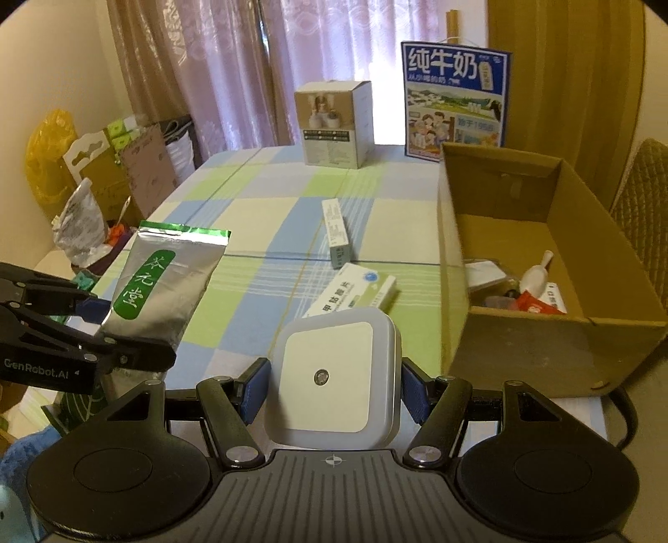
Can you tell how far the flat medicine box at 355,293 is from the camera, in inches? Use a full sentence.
The range from the camera to the flat medicine box at 355,293 is 14.3 in.
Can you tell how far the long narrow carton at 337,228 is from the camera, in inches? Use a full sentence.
The range from the camera to the long narrow carton at 337,228 is 17.0 in.
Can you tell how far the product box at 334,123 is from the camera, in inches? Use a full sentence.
The range from the camera to the product box at 334,123 is 22.8 in.
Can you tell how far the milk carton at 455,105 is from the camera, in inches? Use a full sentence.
The range from the camera to the milk carton at 455,105 is 20.4 in.
